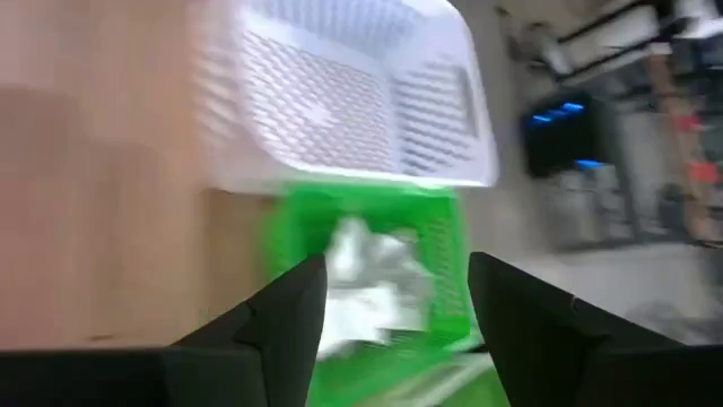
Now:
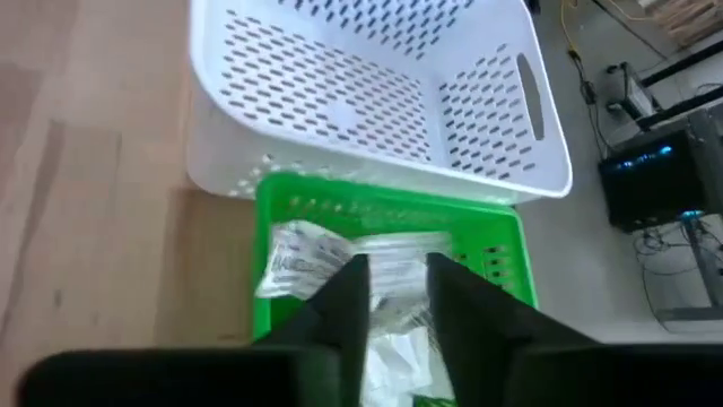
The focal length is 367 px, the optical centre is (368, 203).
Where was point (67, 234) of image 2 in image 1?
[124, 236]
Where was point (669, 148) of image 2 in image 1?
[576, 106]
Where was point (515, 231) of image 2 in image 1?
[454, 207]
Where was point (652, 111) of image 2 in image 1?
[564, 68]
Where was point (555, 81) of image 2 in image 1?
[483, 36]
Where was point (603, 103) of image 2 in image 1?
[524, 59]
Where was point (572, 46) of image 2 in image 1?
[500, 4]
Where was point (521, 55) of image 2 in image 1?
[461, 68]
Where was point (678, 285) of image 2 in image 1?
[574, 223]
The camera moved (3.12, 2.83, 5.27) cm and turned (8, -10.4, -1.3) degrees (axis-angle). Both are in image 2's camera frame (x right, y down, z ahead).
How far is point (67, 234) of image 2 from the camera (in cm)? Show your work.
In image 1: (124, 236)
Lens distortion: small
With the camera's turn undone = (124, 236) rotated by (-8, 10.4, 1.3) degrees = (206, 279)
Disparity in x = 206 - 67 = 139 px
Pixels from centre = 206 - 368 = -162 px
Depth = (focal length · move right - pixels from centre · move ahead) / disparity = (367 · 3.12 - (-162) · 5.27) / 139 = (1145.04 - (-853.74)) / 139 = 1998.78 / 139 = 14.4 cm
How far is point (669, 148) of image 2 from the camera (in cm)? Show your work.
In image 1: (576, 106)
Lens distortion: small
With the camera's turn undone = (576, 106) rotated by (-8, 10.4, 1.3) degrees = (669, 156)
Disparity in y = 156 - 148 = 8 px, too small to triangulate
Estimated depth ≈ 216.9 cm
